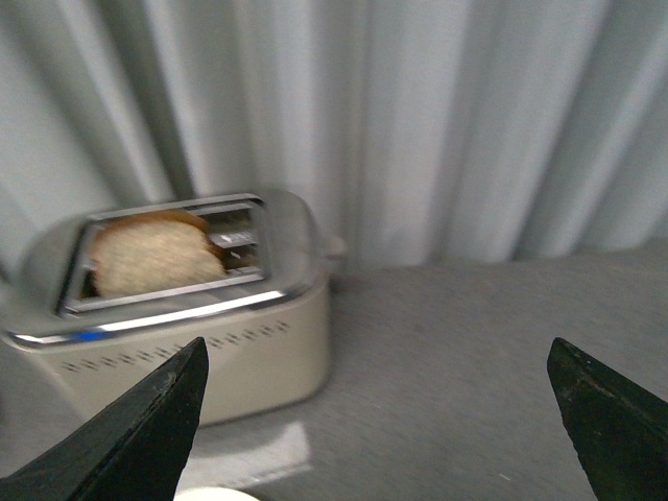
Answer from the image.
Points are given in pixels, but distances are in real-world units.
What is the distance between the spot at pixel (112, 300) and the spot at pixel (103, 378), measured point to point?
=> 6.7 cm
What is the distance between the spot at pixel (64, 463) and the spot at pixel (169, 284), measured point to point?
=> 27.7 cm
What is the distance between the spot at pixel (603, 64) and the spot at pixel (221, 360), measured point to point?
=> 51.4 cm
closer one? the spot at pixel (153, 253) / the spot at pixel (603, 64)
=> the spot at pixel (153, 253)
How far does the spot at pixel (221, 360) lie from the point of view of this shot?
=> 34.2 cm
